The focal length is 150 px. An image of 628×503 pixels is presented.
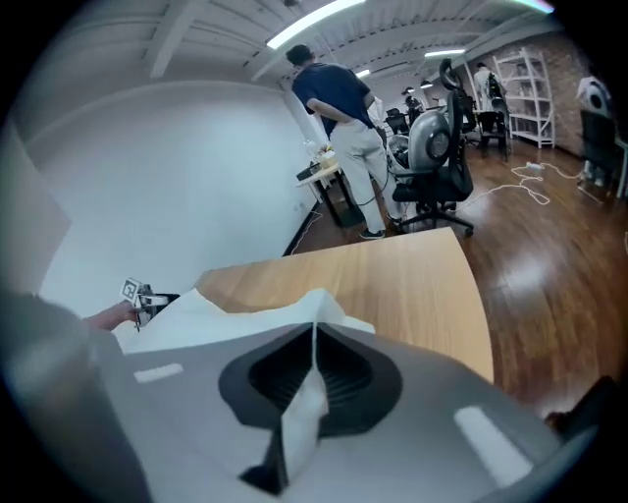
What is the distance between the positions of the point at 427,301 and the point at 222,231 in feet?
5.282

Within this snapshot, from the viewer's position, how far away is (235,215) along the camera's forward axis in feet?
4.812

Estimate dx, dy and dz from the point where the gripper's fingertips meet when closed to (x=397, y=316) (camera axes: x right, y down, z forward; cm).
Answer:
(12.2, 3.7, 7.5)

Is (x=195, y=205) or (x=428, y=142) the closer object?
(x=428, y=142)

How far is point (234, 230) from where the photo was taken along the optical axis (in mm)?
1444

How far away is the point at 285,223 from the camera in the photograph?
210.5 centimetres

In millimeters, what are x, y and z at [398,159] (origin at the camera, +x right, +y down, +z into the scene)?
(672, -744, 990)

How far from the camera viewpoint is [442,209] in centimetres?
100.1

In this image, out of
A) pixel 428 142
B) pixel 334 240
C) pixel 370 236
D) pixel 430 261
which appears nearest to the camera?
pixel 430 261

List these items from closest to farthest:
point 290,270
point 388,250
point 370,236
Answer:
point 388,250, point 290,270, point 370,236

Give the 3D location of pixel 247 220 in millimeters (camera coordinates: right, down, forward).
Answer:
(-776, -359, 1595)

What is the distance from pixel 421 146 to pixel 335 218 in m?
1.389

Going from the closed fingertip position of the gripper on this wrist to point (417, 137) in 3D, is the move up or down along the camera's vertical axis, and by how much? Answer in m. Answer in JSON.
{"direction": "up", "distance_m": 0.671}

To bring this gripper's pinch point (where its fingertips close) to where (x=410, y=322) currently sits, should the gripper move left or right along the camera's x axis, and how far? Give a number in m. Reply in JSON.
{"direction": "right", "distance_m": 0.134}

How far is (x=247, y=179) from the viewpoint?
1.645 metres

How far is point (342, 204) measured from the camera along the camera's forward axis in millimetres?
2427

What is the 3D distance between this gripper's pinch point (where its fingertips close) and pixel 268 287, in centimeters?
30.3

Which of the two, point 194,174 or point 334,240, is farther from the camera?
point 334,240

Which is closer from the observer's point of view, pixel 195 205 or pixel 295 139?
pixel 195 205

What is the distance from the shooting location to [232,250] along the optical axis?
1.397m

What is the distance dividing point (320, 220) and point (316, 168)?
96.0 centimetres

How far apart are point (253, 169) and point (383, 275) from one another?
2097mm

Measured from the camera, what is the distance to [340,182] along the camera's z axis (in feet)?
6.372

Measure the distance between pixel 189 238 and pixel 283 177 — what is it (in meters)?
1.671

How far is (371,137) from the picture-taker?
0.886 meters

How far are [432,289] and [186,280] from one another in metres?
1.503

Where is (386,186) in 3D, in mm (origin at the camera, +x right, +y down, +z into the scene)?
(592, -551, 1115)
